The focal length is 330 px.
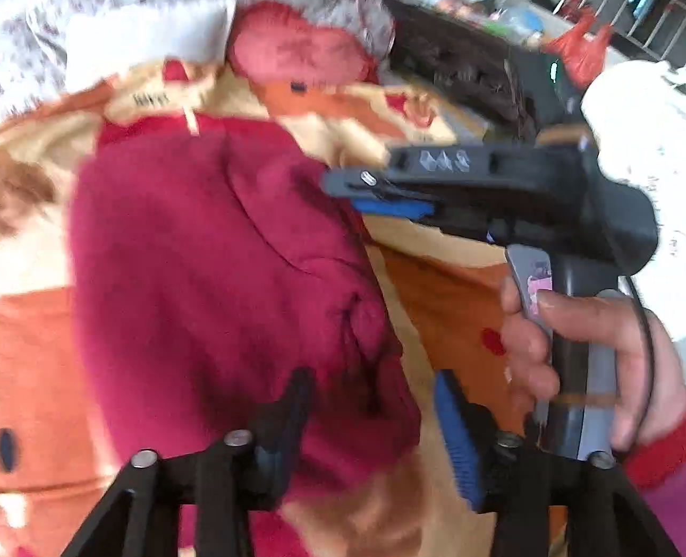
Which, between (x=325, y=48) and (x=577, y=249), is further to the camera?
(x=325, y=48)

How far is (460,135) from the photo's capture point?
0.76 meters

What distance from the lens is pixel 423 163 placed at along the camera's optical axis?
119mm

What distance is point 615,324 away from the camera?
0.318 feet

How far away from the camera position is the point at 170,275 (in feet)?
0.50

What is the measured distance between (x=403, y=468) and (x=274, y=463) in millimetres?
163

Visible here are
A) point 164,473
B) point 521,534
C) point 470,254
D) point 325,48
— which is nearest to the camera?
point 521,534

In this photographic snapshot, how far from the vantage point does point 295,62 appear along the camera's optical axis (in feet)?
2.12

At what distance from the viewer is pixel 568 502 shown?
54 millimetres

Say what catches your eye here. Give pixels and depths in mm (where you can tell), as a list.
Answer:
- small maroon garment (227, 292): 162 mm
- patterned blanket (20, 356)

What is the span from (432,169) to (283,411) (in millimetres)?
100

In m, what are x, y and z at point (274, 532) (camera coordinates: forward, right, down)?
(0.144, -0.044, 0.145)

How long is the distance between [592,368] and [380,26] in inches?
43.43

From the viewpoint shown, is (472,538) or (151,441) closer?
(151,441)

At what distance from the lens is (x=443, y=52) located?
92.4 cm

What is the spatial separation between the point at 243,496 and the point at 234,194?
165mm

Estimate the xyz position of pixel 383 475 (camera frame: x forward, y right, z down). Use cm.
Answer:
(18.8, 2.5, 13.1)

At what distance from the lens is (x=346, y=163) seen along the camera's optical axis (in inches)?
15.98
